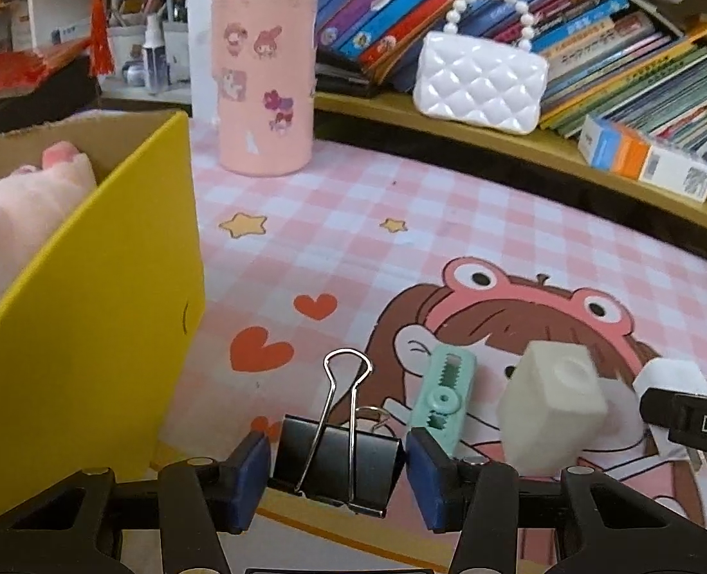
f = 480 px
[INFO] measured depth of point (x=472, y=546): 66 mm.
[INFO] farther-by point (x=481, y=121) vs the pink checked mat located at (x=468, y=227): 66 mm.
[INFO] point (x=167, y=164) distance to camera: 180 mm.
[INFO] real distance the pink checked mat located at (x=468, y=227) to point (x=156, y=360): 259 mm.
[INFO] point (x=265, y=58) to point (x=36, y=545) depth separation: 282 mm.
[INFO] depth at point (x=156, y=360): 192 mm.
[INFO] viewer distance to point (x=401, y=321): 275 mm.
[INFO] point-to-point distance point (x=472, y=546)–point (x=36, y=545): 71 mm.
